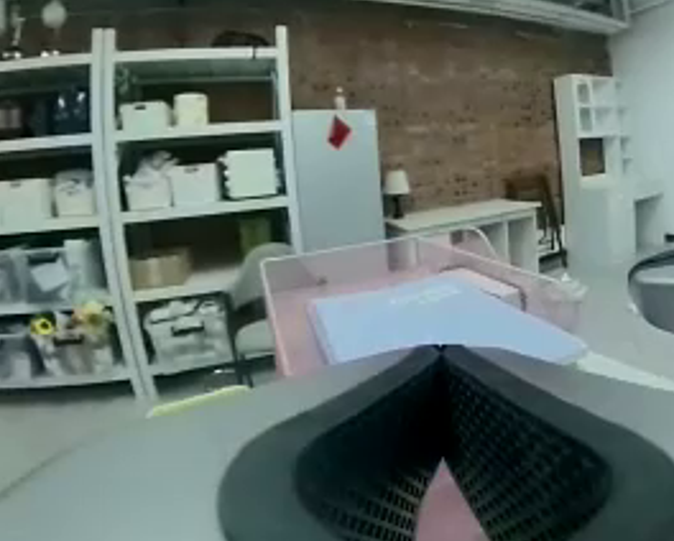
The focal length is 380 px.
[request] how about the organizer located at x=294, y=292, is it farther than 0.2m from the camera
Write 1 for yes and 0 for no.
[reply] 1
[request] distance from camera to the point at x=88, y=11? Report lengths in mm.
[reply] ~2141mm
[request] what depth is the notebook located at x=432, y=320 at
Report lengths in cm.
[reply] ~36.3cm
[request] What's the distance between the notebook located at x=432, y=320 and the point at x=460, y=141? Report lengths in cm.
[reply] ~301.6cm
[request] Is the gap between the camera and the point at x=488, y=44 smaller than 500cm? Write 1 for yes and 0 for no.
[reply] 1
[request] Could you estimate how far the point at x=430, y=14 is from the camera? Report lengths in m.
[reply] ~2.653m
